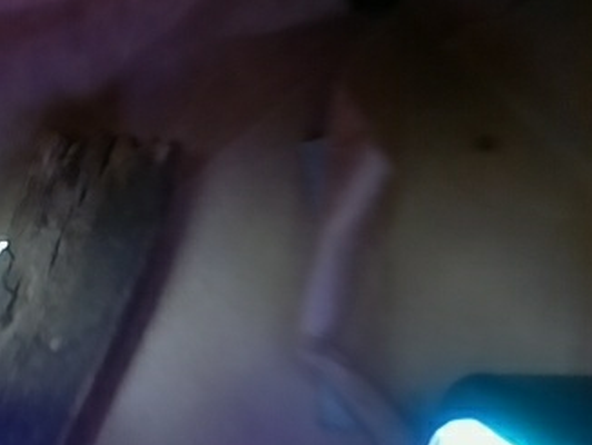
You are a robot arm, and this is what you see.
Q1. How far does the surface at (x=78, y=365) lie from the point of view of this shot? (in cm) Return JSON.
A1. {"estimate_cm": 8.4}

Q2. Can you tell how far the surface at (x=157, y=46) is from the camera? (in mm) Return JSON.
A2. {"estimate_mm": 100}

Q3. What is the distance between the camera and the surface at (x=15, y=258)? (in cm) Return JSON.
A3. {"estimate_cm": 8.6}

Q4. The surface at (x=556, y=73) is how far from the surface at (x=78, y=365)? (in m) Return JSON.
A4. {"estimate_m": 0.086}

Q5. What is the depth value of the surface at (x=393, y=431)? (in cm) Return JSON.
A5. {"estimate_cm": 9.7}

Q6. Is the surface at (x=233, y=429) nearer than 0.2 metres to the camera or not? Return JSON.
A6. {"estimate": true}

